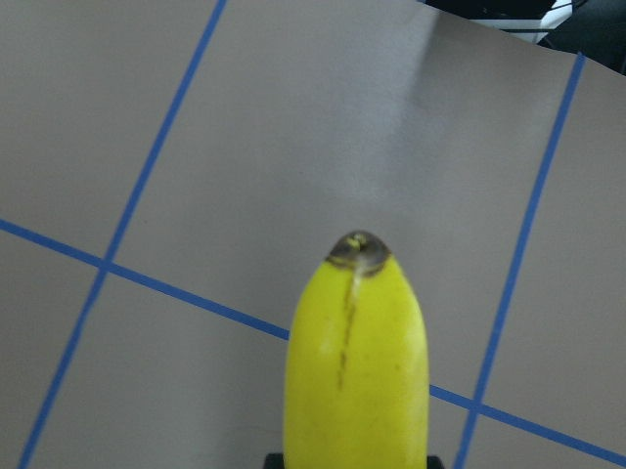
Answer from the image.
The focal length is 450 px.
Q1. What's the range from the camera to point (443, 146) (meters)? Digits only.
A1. 0.493

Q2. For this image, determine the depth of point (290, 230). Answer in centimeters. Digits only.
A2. 48.5

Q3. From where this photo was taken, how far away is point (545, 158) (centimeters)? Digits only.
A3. 48.5

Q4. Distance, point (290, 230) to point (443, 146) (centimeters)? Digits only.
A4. 19.0

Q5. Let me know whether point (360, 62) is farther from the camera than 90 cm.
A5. no

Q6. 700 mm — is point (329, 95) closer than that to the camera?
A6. yes

